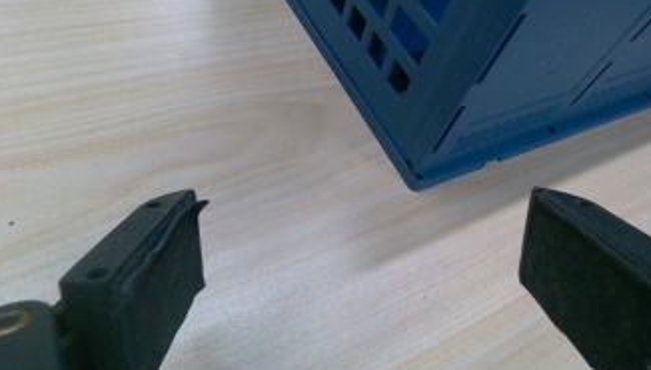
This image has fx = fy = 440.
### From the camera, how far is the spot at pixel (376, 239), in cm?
16.5

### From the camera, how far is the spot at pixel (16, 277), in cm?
13.2

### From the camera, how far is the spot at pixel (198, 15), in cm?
21.4

